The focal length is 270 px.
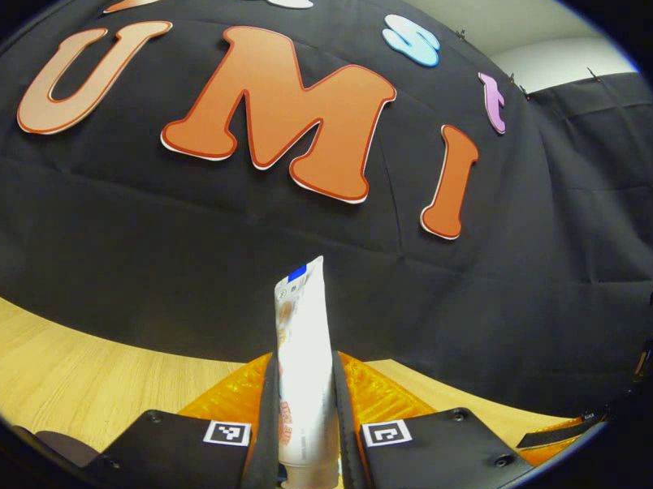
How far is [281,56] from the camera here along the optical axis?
0.339 metres

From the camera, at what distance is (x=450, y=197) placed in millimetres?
574

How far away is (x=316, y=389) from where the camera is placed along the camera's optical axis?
0.095 meters

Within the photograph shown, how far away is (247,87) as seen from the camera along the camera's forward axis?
0.332 meters

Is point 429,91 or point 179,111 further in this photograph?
point 429,91

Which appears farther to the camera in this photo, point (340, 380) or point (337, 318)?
point (337, 318)

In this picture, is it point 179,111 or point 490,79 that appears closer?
point 179,111

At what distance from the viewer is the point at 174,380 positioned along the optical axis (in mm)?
334

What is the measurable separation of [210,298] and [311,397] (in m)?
0.335

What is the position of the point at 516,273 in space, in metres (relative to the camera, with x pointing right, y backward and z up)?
(0.648, -0.706, -0.114)

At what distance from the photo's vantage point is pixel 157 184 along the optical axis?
30.7 cm

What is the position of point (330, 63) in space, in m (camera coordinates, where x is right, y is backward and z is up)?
(0.015, -0.392, 0.400)

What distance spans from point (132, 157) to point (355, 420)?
1.361ft

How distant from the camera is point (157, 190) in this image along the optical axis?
308mm

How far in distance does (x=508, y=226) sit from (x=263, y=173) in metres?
0.788

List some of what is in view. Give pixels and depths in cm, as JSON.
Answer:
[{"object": "white toothpaste tube", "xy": [302, 346], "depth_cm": 11.5}]

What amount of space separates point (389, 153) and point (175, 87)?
414 millimetres

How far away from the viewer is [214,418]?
0.205 ft
